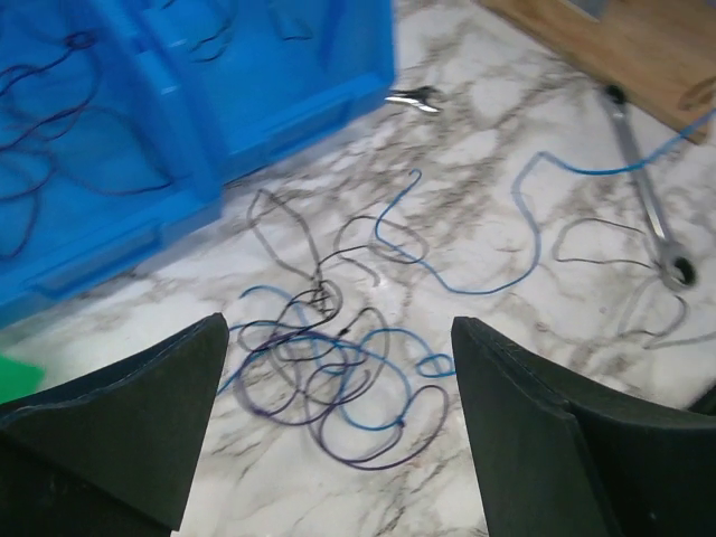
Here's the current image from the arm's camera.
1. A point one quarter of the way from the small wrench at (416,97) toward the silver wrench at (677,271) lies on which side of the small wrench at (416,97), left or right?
right
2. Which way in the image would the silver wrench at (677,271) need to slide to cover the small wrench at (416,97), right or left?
left
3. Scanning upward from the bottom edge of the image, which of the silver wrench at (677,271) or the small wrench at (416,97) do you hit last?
the small wrench
